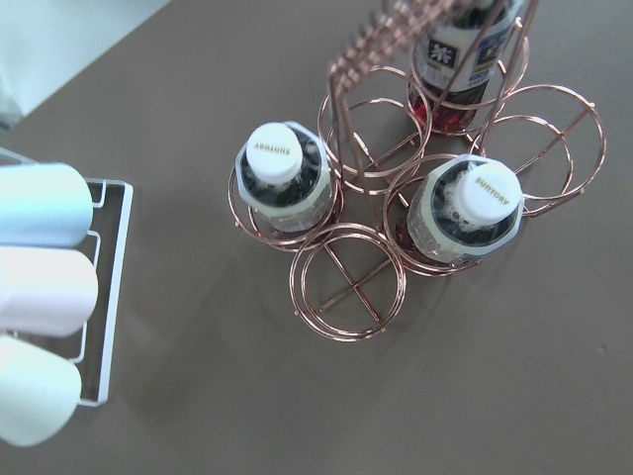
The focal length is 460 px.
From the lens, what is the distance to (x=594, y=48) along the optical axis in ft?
1.413

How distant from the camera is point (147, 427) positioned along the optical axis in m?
0.433

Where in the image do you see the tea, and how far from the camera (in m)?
(272, 162), 0.283 m

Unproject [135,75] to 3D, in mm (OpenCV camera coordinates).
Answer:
(-187, -169, 473)

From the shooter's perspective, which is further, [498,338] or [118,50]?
[118,50]

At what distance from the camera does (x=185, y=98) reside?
0.465m

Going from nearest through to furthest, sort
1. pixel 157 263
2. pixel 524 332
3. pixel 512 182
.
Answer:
pixel 512 182
pixel 524 332
pixel 157 263

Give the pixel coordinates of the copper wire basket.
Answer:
(346, 284)

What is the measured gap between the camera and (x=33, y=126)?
472mm

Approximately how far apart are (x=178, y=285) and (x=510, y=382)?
31.8cm

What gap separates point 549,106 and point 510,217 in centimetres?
22.4

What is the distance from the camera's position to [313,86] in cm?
45.4

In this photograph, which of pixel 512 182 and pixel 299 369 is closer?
pixel 512 182

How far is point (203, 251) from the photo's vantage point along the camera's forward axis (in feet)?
1.465

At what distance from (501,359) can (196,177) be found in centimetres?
33.3

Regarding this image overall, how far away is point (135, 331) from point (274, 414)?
0.155 m

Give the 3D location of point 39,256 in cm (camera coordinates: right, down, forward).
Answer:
(-10.6, 0.6, 17.6)

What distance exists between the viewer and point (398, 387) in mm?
414

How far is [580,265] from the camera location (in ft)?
1.345
